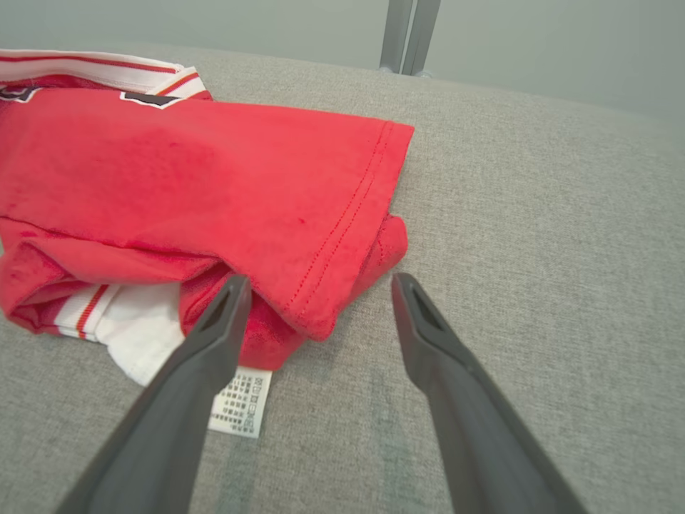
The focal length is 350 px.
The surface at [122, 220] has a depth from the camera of 16 centimeters.
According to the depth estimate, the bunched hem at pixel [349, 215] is 16 centimeters from the camera.
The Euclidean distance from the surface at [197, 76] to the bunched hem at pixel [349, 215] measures 18 centimeters.
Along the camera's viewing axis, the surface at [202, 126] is 18 centimeters out.
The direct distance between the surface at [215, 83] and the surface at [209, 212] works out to 21 centimeters.
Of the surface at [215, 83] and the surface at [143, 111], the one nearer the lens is the surface at [143, 111].
